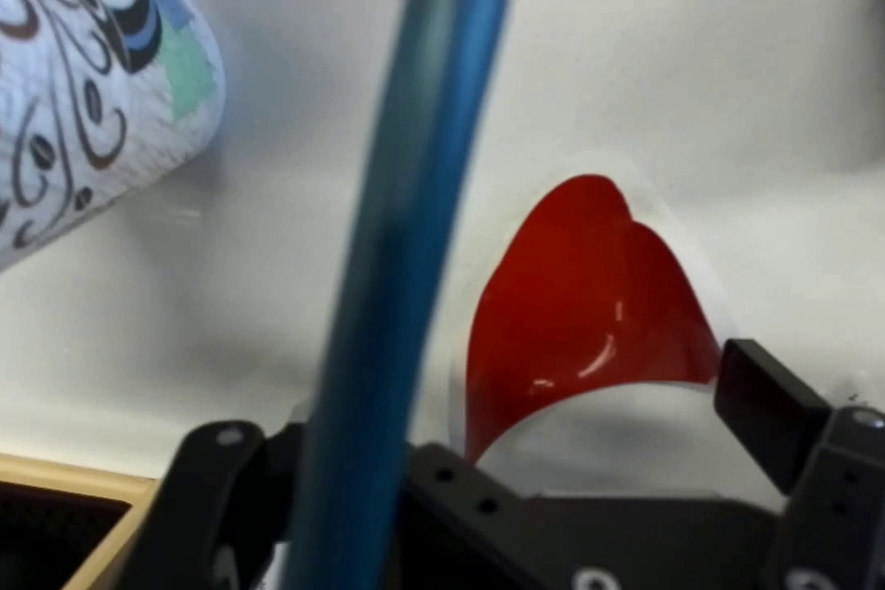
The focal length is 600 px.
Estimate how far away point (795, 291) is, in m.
0.186
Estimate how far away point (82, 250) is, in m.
0.215
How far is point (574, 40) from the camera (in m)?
0.167
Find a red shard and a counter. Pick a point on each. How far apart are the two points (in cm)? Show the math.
Red shard: pixel (578, 311), depth ≈ 19.5 cm
Counter: pixel (815, 238), depth ≈ 17.9 cm
Offset in the image plane ≈ 7.1 cm
Depth offset = 19.5 - 17.9 = 1.6 cm
Distance = √(offset in the image plane² + depth offset²) = √(7.1² + 1.6²) = 7.3 cm
